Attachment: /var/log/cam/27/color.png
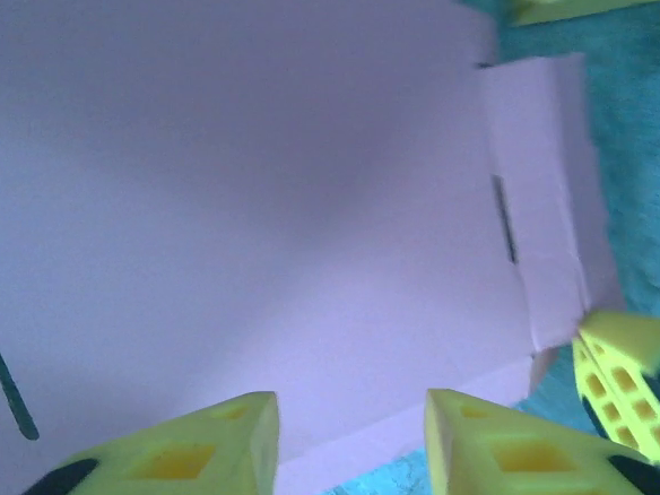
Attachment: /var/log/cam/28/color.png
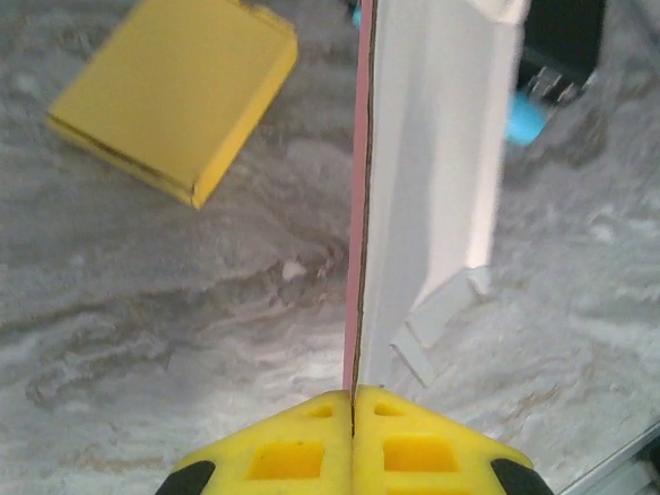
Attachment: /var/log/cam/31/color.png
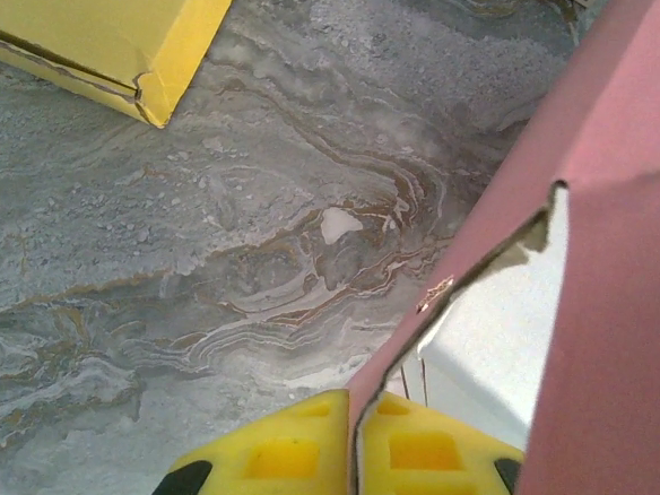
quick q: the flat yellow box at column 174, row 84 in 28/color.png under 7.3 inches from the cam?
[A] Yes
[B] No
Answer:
[B]
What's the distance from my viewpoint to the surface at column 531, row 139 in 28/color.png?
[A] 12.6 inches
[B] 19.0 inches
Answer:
[B]
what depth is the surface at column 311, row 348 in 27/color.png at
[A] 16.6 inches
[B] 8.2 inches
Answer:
[B]
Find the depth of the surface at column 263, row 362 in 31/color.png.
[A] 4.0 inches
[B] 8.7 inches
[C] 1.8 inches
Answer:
[B]
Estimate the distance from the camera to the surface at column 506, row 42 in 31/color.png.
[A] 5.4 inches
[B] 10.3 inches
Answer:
[B]
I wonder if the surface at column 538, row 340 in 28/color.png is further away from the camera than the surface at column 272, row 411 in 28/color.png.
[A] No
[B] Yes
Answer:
[B]
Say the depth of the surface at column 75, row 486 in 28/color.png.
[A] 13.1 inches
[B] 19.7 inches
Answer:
[A]
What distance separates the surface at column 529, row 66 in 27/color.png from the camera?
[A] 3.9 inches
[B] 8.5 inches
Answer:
[B]
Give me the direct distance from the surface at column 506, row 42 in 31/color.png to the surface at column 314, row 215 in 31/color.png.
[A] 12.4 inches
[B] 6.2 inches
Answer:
[B]
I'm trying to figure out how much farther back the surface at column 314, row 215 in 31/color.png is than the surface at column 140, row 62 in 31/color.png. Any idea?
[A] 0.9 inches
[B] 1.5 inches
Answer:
[B]
